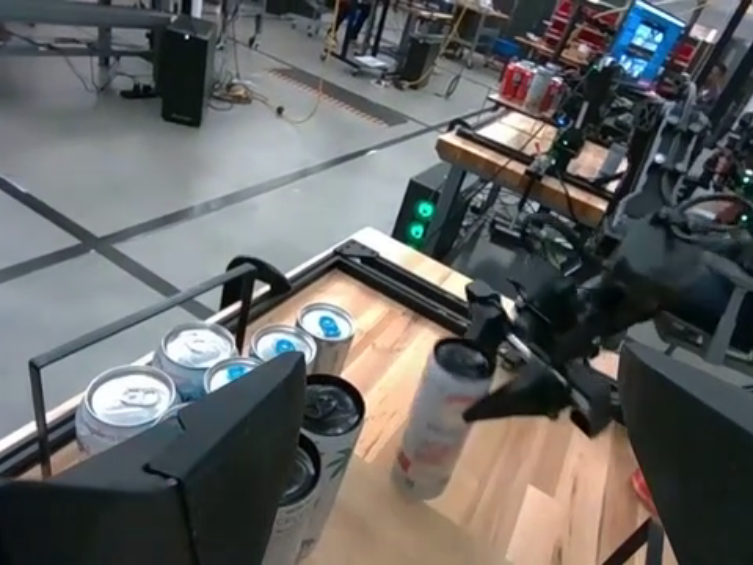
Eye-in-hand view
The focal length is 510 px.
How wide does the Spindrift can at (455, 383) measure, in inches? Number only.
2.1

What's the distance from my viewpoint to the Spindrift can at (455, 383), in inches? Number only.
16.3

